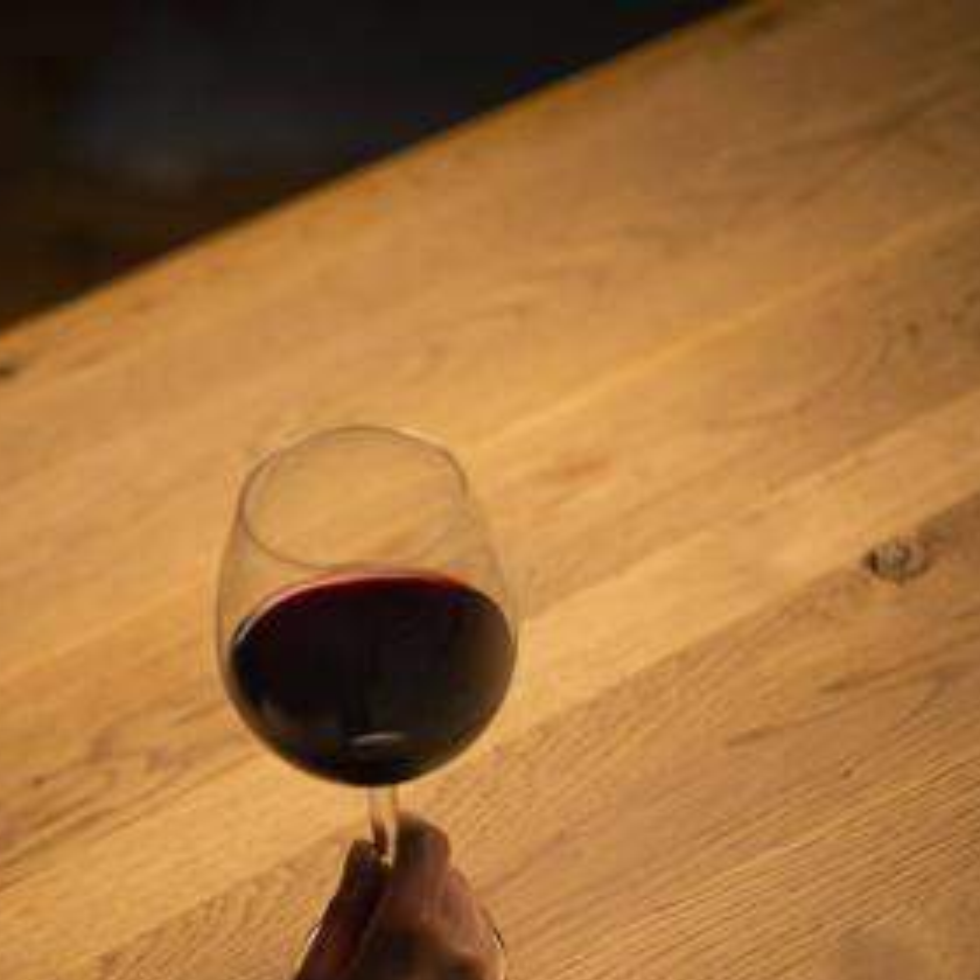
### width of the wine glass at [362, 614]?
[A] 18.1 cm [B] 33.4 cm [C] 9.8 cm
C

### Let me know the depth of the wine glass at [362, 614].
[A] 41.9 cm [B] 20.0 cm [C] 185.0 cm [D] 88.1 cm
D

